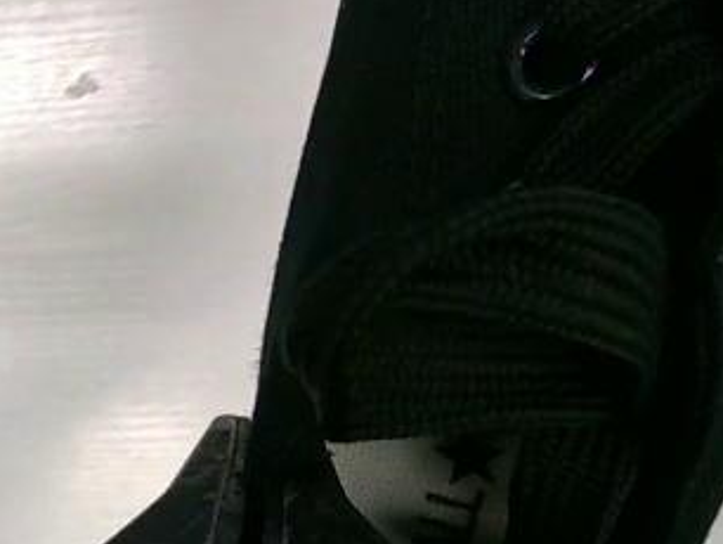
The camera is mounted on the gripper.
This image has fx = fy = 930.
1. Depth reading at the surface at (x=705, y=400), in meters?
around 0.12m
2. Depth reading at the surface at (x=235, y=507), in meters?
around 0.10m
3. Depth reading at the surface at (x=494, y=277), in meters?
around 0.11m
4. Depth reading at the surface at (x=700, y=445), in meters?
around 0.12m
